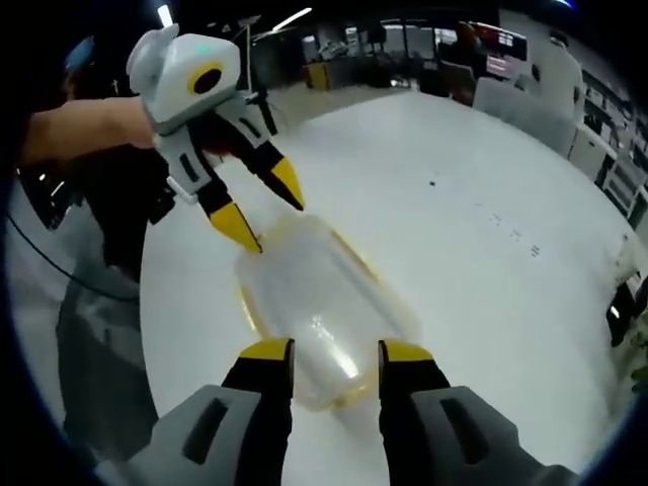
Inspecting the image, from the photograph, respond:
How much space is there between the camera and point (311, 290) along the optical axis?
0.250m

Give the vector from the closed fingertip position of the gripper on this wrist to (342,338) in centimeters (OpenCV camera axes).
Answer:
(0.0, 4.0, 8.0)

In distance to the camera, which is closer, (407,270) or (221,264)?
(407,270)

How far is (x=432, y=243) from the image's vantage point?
0.257 metres

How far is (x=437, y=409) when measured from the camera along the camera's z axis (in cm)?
4.6

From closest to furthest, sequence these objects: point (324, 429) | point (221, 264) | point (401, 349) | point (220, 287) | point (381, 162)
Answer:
1. point (401, 349)
2. point (324, 429)
3. point (220, 287)
4. point (221, 264)
5. point (381, 162)

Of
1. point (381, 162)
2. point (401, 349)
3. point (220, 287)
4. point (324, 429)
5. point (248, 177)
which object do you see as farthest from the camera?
point (248, 177)

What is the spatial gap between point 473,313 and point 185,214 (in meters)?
0.575

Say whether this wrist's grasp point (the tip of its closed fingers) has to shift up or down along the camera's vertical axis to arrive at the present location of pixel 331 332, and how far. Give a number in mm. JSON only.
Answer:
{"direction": "down", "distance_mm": 36}

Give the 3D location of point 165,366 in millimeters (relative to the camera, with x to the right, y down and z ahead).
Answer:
(-244, 176, 205)

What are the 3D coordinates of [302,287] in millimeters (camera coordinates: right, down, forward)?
(-36, 49, 254)

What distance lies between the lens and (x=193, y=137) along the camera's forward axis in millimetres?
132

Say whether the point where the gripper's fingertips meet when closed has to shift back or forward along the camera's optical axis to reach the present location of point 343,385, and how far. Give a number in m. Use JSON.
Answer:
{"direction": "forward", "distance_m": 0.050}

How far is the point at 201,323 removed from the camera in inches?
9.59

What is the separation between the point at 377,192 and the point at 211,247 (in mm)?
295

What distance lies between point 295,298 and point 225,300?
103 millimetres

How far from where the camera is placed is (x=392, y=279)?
23.8 cm

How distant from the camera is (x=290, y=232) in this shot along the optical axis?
0.312m

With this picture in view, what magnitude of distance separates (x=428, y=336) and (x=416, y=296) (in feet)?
0.159

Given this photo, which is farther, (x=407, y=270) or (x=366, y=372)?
(x=407, y=270)

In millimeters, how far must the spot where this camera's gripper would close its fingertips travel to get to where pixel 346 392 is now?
97

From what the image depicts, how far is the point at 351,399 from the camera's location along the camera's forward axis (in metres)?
0.167

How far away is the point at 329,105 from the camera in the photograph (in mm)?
2979

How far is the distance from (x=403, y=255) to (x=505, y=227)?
0.180 metres

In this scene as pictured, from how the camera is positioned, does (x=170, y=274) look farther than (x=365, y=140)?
No

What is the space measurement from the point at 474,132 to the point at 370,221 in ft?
1.538

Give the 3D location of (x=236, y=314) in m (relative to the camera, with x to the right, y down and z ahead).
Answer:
(-0.122, 0.087, 0.245)
